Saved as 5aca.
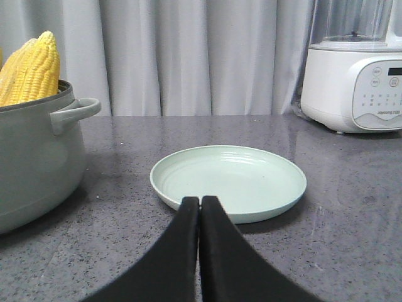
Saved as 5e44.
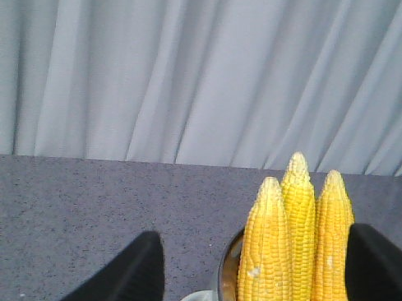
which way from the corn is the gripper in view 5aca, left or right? right
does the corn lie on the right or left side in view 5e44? right
